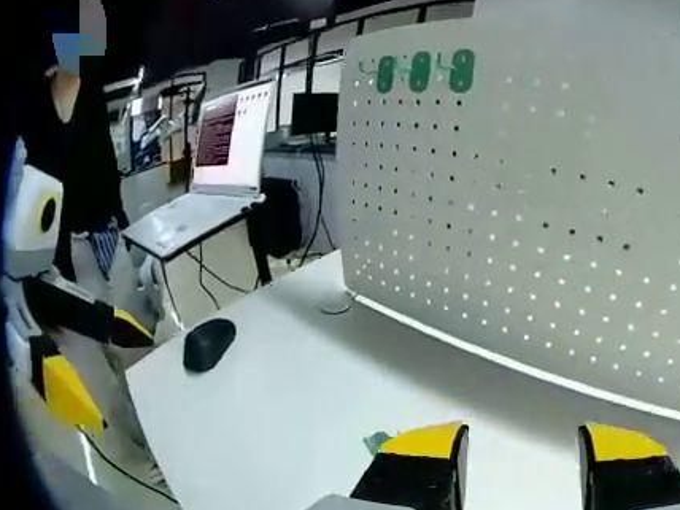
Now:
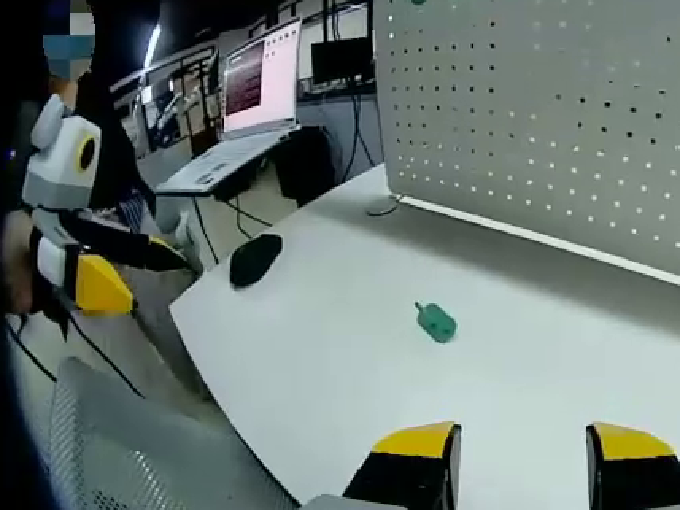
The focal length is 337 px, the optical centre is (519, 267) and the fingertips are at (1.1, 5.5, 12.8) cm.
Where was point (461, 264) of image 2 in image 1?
[411, 380]
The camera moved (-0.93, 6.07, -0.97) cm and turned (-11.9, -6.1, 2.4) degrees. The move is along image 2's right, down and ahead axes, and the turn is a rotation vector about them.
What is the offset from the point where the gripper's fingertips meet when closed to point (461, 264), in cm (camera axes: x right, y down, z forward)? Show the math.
Same point in image 1: (411, 380)
Lens distortion: too large to triangulate
Estimated depth ≈ 37.6 cm
Right of the camera = (x - centre x) * depth / focal length = (461 - 519) * 37.6 / 337 = -6.5 cm
Down from the camera = (y - centre y) * depth / focal length = (264 - 267) * 37.6 / 337 = -0.3 cm
From the fingertips = (right, down, depth) - fingertips = (-6.5, -0.3, 37.6) - (1.1, 5.5, 12.8) = (-7.6, -5.8, 24.8) cm
If I closed now, would that point be between the fingertips? no
